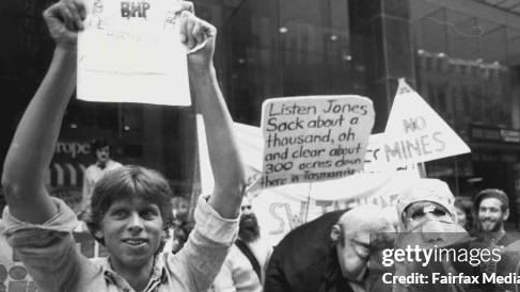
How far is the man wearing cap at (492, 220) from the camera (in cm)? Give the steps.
Edges: (490, 188), (497, 245)
Real size ≈ 34.1 cm
Apparent size = √((497 − 490)² + (245 − 188)²) = 57 px
Focal length ≈ 560 px
Distance = focal length × real size ÷ apparent size = 560 × 34.1 ÷ 57 = 335.0 cm
